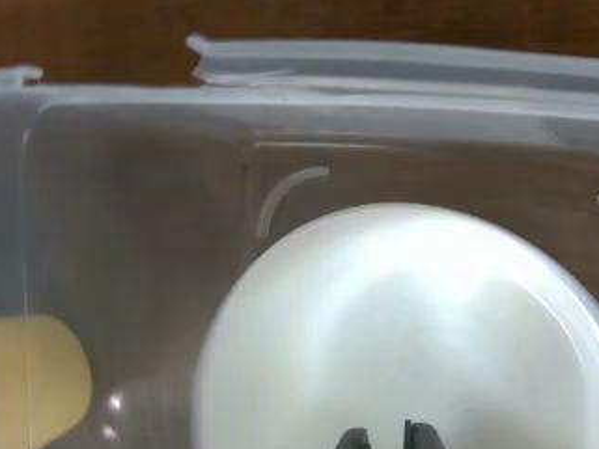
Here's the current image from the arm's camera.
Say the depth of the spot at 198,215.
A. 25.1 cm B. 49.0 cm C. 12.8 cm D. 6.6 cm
A.
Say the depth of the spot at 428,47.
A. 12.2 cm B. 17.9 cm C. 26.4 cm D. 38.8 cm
B.
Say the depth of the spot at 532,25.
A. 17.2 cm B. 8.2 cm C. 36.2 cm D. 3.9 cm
A.
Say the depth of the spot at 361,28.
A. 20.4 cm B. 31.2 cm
A.
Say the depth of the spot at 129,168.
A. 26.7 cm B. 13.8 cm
A.
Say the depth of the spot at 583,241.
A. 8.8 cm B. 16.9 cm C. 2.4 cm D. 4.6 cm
B.
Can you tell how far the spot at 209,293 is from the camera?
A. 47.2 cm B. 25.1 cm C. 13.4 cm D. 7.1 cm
B.
